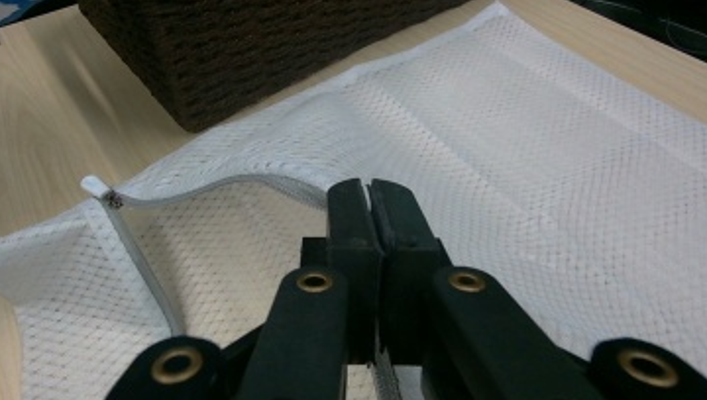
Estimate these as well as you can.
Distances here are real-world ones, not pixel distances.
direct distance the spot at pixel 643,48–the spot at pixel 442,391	46.8 cm
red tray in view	no
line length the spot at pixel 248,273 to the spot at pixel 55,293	10.5 cm
